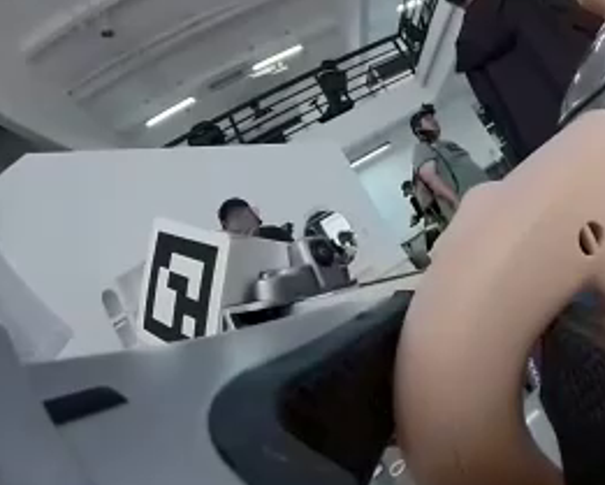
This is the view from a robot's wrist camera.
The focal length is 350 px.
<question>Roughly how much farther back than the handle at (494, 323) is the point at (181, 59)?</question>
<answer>~674 cm</answer>
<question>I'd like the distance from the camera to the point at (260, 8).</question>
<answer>~615 cm</answer>
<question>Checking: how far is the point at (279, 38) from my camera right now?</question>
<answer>~726 cm</answer>
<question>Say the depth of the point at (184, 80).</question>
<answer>~747 cm</answer>
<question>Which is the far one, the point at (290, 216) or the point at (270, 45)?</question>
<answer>the point at (270, 45)</answer>
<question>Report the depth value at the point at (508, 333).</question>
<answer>~9 cm</answer>
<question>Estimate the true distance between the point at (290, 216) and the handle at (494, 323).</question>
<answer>~336 cm</answer>
